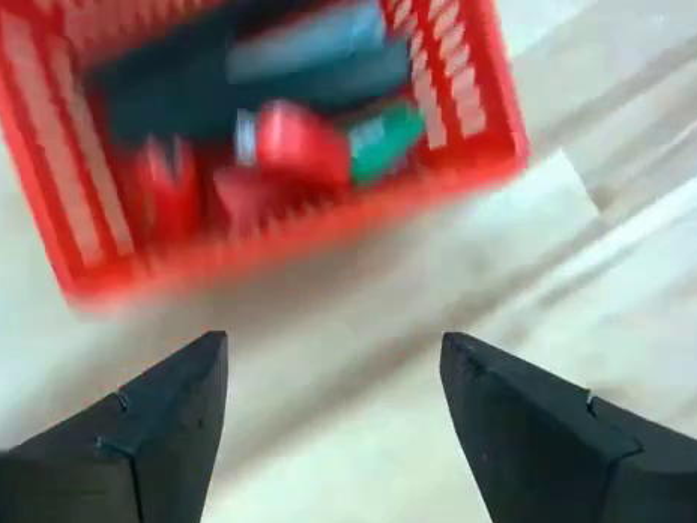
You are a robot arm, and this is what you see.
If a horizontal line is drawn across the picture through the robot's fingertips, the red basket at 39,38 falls above it.
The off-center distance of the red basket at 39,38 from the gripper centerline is 99 mm left.
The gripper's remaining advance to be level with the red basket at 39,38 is 92 mm.
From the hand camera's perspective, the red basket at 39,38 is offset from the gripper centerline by 76 mm up.
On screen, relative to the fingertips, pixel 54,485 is lower.
